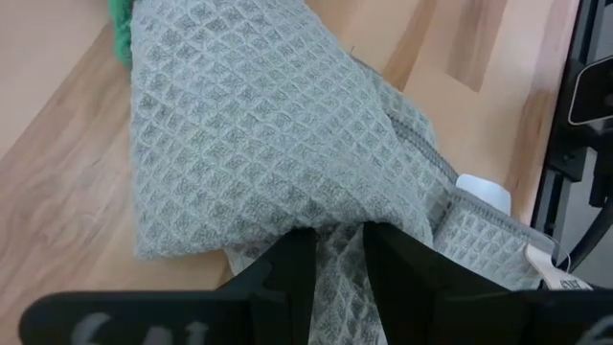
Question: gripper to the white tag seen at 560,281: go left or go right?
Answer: Right.

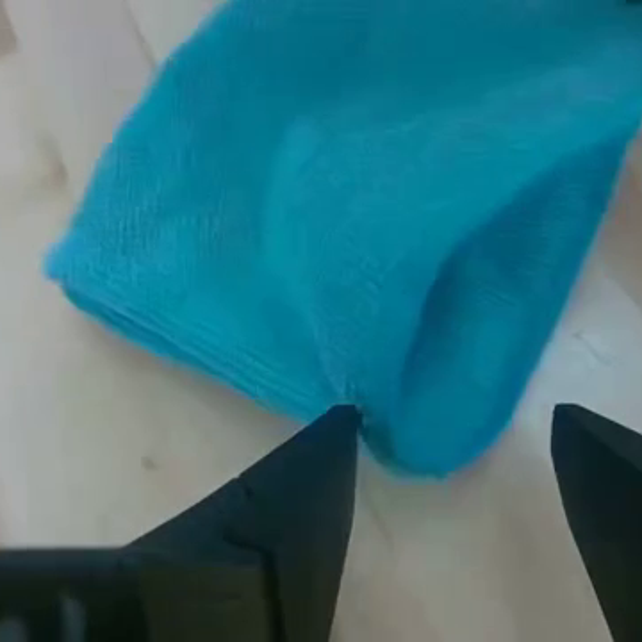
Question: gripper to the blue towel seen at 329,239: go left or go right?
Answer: Left.

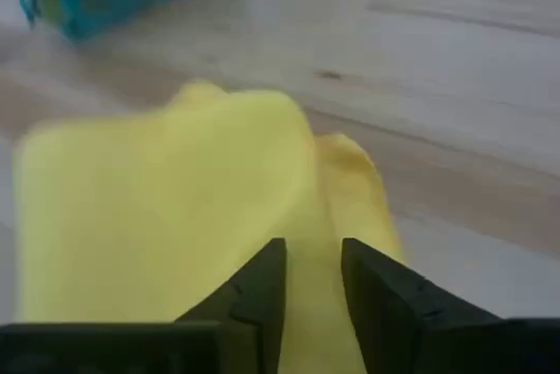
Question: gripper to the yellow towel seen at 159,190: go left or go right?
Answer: Left.

